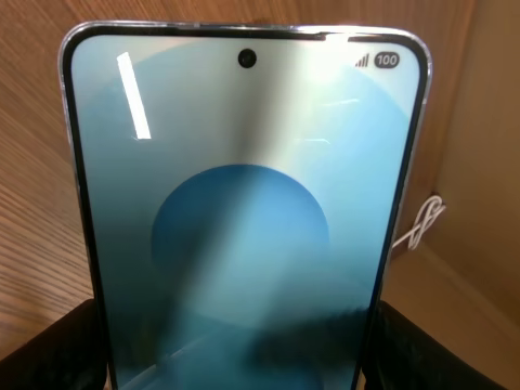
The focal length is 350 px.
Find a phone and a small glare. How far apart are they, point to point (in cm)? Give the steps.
Phone: pixel (243, 125), depth ≈ 7.1 cm
Small glare: pixel (122, 59), depth ≈ 6.7 cm
Difference in the image plane ≈ 2.6 cm
Depth difference = 7.1 - 6.7 = 0.4 cm
Straight-line distance = √(difference in the image plane² + depth difference²) = √(2.6² + 0.4²) = 2.6 cm
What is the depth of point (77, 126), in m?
0.07
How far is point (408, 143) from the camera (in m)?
0.07
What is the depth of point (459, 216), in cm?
71.3
